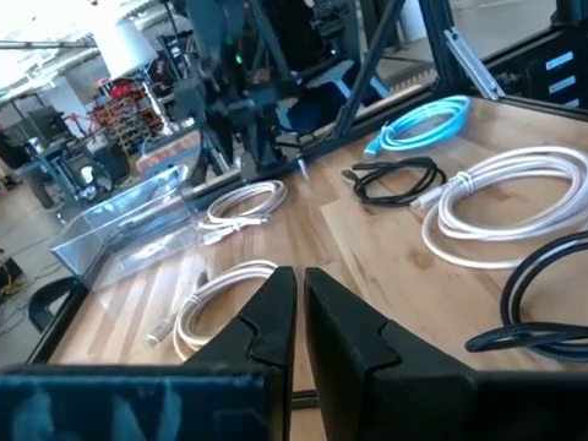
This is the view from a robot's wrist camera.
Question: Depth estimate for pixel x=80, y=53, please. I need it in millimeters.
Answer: 4105 millimeters.

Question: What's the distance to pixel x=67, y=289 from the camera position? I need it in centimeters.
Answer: 63.2 centimeters.

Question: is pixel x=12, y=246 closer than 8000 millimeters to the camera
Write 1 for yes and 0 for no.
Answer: 1

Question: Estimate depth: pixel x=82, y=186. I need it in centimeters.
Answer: 398.7 centimeters.

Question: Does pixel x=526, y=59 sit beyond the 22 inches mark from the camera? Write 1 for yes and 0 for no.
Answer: 1

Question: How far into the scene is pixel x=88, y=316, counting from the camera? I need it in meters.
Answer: 0.564 meters.

